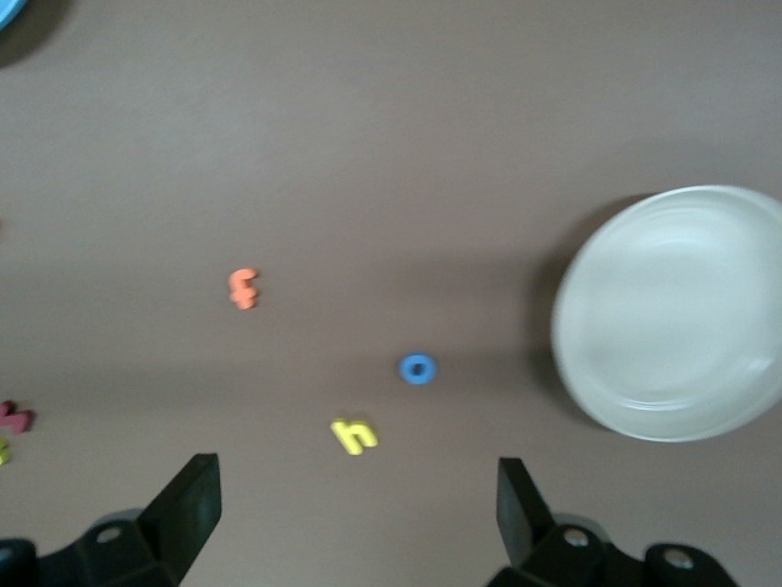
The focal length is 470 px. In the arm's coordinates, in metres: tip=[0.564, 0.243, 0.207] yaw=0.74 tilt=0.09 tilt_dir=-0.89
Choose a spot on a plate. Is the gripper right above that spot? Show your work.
Plate: at (666, 321)
Going straight down, the gripper lands at: (378, 317)
Error right in the picture ≈ 0.226 m
Error up in the picture ≈ -0.005 m
Picture right, in the arm's axes = (cos(yaw), sin(yaw)) = (cos(0.74), sin(0.74)) = (0.738, 0.674)
Picture up, in the arm's axes = (-sin(yaw), cos(yaw)) = (-0.674, 0.738)
Move = error right × picture right + error up × picture up = 0.226 × (0.738, 0.674) + (-0.005) × (-0.674, 0.738) = (0.170, 0.149) m
New position = tip + move = (0.564, 0.243) + (0.170, 0.149) = (0.734, 0.392) m
Distance to move = √(0.170² + 0.149²) = 0.226 m
Lined up (within 0.02 m)? 0.226 ≥ 0.02, so no
